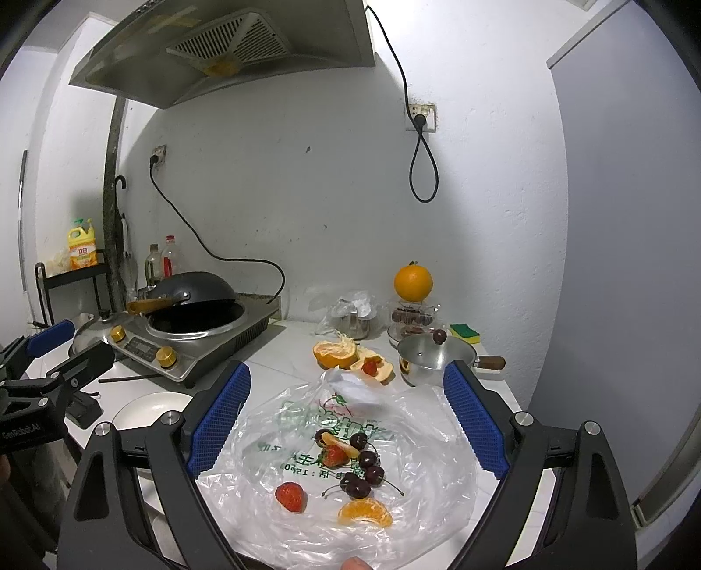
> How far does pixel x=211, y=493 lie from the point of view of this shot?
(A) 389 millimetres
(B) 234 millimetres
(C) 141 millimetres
B
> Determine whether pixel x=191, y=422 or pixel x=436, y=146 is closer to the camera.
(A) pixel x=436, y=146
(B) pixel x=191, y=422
B
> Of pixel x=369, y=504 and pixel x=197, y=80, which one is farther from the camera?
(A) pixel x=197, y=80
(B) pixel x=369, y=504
A
